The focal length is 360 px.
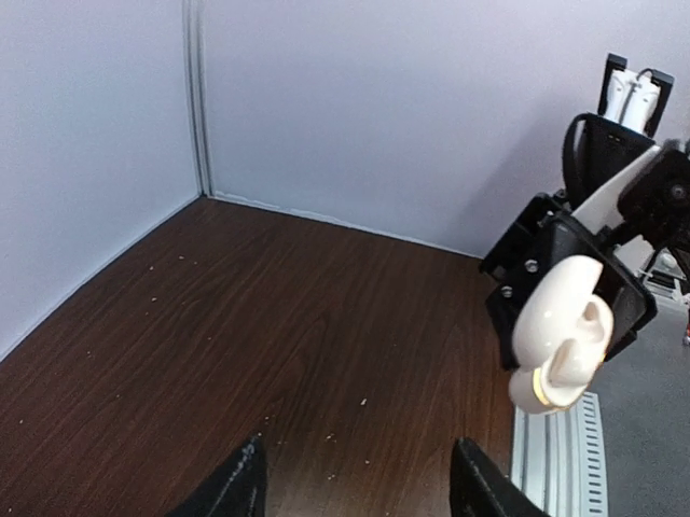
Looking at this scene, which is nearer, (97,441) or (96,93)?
(97,441)

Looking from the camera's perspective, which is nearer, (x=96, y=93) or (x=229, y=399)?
(x=229, y=399)

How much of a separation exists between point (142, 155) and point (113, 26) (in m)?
0.270

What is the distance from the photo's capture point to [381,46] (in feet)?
1.832

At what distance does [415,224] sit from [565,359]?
64.2cm

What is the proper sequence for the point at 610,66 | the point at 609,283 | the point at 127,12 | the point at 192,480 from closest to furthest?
the point at 609,283, the point at 192,480, the point at 610,66, the point at 127,12

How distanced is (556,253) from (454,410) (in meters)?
0.303

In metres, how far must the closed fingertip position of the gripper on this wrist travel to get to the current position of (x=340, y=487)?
0.278

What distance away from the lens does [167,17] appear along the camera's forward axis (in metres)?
0.552

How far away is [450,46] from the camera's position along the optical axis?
0.522m

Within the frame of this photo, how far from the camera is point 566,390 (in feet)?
0.347

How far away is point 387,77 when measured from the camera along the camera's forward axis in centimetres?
58.6

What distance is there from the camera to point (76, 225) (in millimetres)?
507

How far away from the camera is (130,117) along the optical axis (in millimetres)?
568

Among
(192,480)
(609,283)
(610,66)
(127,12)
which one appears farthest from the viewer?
(127,12)

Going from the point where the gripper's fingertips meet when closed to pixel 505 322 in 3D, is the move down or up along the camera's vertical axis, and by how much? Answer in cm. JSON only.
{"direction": "up", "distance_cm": 2.6}

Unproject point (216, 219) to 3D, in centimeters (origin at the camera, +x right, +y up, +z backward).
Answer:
(-28.8, 10.5, -71.7)

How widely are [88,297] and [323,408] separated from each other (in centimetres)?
43.7

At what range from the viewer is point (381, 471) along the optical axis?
13.16 inches

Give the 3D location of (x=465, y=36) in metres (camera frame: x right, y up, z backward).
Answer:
(0.186, 0.391, -0.504)

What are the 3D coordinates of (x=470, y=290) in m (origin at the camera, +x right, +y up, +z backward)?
(0.194, -0.034, -0.583)

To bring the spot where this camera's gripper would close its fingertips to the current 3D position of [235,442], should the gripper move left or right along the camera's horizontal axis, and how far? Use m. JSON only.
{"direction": "left", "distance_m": 0.128}

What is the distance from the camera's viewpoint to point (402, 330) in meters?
0.501

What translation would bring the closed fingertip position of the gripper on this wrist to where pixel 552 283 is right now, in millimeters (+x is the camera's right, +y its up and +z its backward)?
(66, 48, -17)

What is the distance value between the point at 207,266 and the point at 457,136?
1.629ft

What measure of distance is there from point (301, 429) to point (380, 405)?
0.095 m

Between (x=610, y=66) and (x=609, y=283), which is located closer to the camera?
(x=609, y=283)
